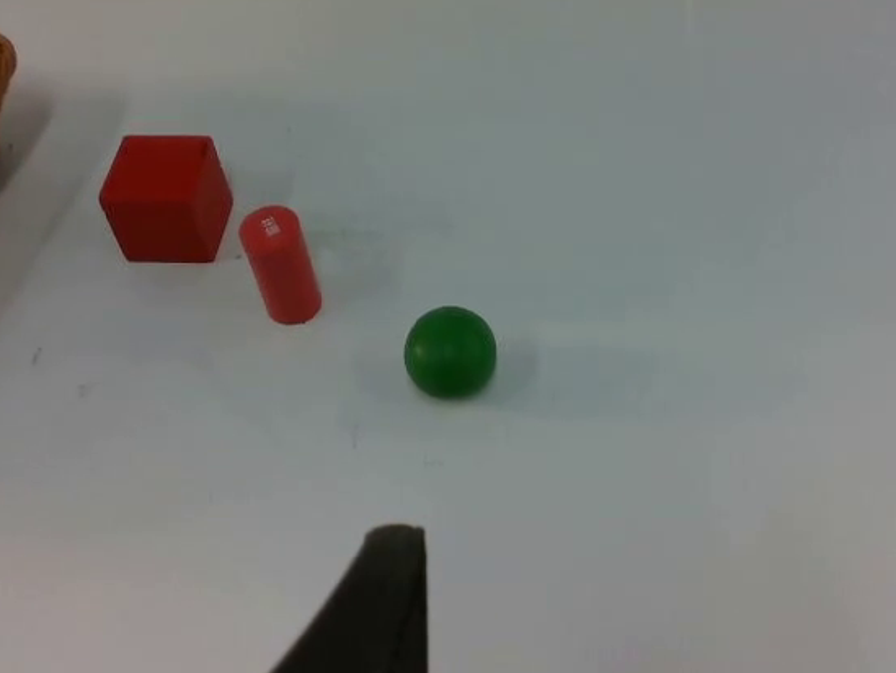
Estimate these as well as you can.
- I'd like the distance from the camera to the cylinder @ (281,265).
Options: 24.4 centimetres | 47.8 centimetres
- 47.8 centimetres
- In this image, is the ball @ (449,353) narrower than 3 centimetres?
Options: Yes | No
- No
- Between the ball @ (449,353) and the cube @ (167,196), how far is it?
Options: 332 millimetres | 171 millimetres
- 171 millimetres
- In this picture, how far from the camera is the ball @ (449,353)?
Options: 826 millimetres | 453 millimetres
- 453 millimetres
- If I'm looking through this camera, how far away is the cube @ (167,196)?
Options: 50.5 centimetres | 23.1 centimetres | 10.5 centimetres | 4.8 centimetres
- 50.5 centimetres
